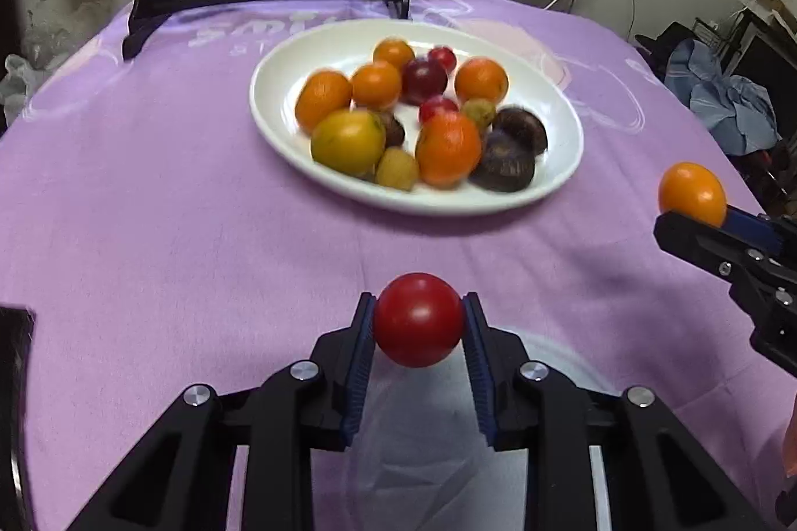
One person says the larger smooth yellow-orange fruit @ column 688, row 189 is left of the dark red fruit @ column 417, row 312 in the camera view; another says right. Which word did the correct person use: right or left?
right
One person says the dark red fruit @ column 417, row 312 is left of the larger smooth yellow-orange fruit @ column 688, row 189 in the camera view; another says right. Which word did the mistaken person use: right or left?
right
